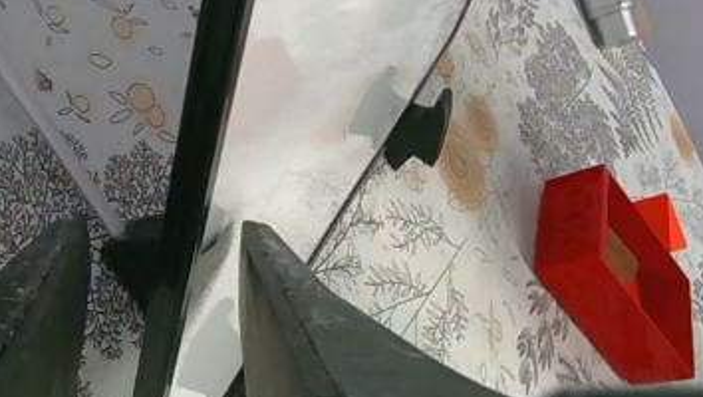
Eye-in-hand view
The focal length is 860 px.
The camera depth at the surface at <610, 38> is 639 mm.
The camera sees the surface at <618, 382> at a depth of 483 mm.
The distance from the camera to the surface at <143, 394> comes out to 147 mm.
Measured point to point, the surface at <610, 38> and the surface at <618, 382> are 262 mm apart.
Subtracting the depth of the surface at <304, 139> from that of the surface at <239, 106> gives -58 mm.
